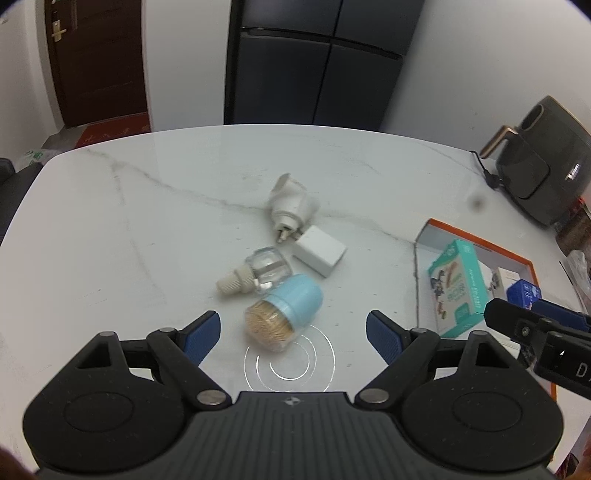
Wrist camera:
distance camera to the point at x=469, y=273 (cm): 26
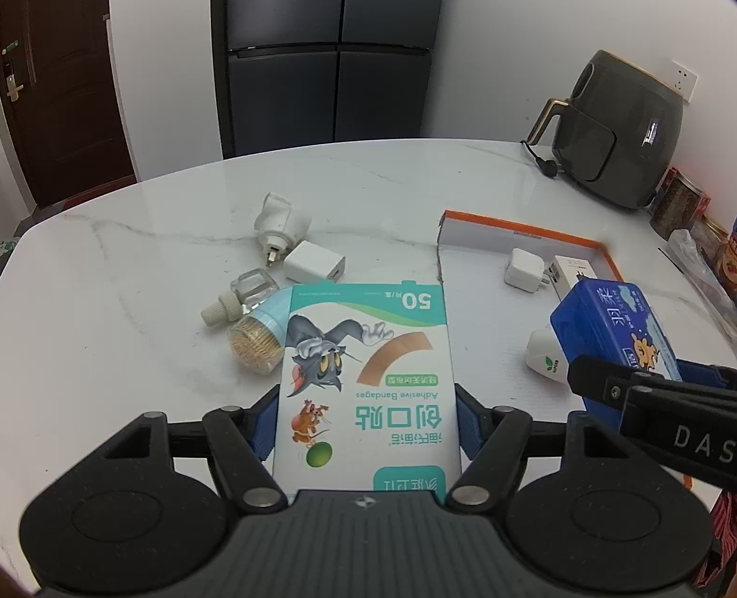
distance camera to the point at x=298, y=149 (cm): 57
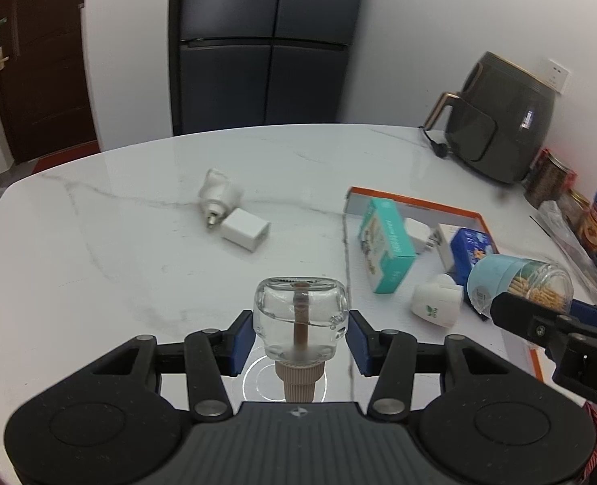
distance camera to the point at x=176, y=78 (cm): 108
